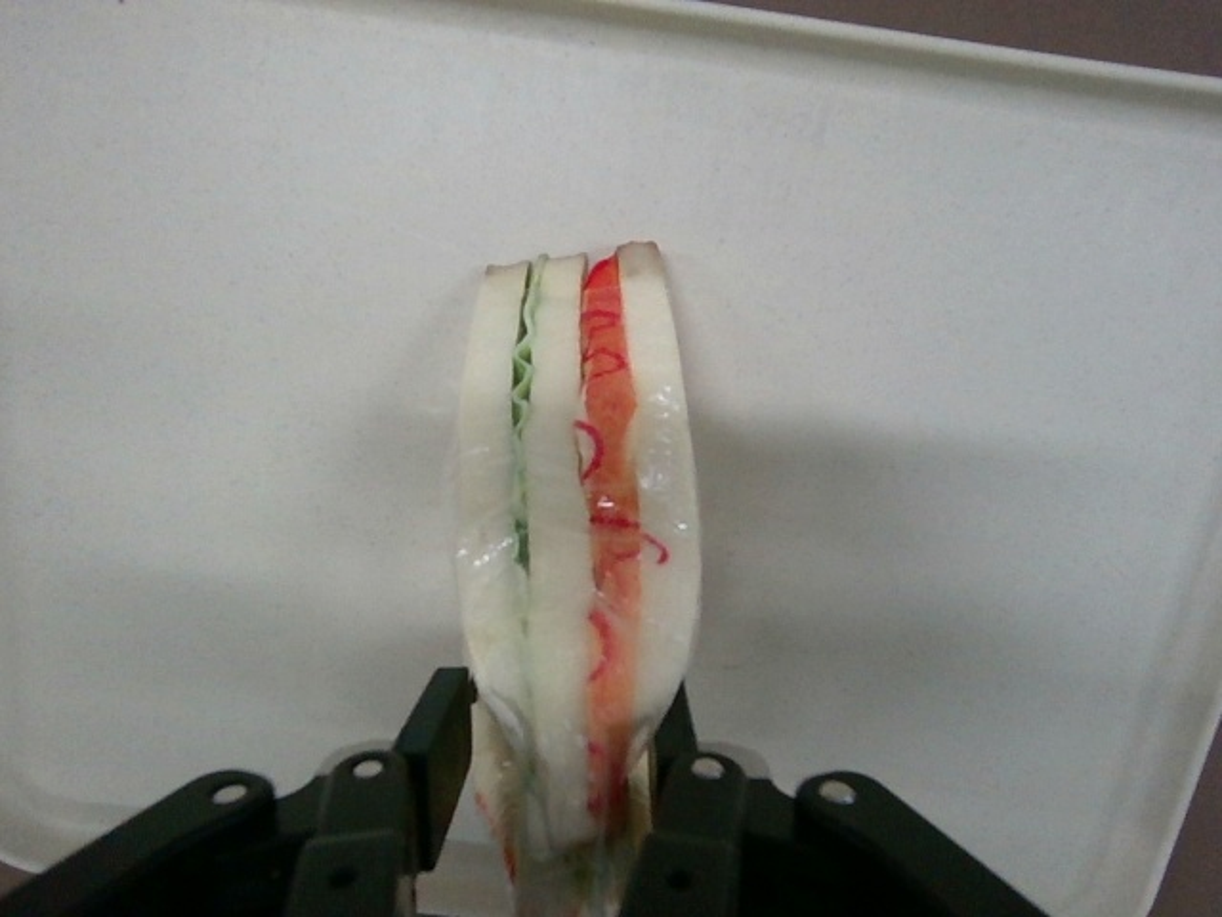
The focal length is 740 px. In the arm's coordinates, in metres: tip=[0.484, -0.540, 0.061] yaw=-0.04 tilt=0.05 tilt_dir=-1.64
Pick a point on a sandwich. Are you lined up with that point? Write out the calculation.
Sandwich: at (575, 554)
Where the gripper would land: (561, 705)
Error right in the picture ≈ 0.004 m
Error up in the picture ≈ 0.038 m
Picture right, in the arm's axes = (cos(yaw), sin(yaw)) = (cos(-0.04), sin(-0.04)) = (0.999, -0.040)
Picture up, in the arm's axes = (-sin(yaw), cos(yaw)) = (0.040, 0.999)
Move = error right × picture right + error up × picture up = 0.004 × (0.999, -0.040) + 0.038 × (0.040, 0.999) = (0.006, 0.038) m
New position = tip + move = (0.484, -0.540) + (0.006, 0.038) = (0.490, -0.502) m
Distance to move = √(0.006² + 0.038²) = 0.038 m
Lined up (within 0.02 m)? 0.038 ≥ 0.02, so no
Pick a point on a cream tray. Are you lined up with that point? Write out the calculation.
Cream tray: at (955, 383)
Where the gripper would land: (561, 705)
Error right in the picture ≈ 0.108 m
Error up in the picture ≈ 0.064 m
Picture right, in the arm's axes = (cos(yaw), sin(yaw)) = (cos(-0.04), sin(-0.04)) = (0.999, -0.040)
Picture up, in the arm's axes = (-sin(yaw), cos(yaw)) = (0.040, 0.999)
Move = error right × picture right + error up × picture up = 0.108 × (0.999, -0.040) + 0.064 × (0.040, 0.999) = (0.110, 0.060) m
New position = tip + move = (0.484, -0.540) + (0.110, 0.060) = (0.594, -0.480) m
Distance to move = √(0.110² + 0.060²) = 0.125 m
Lined up (within 0.02 m)? 0.125 ≥ 0.02, so no
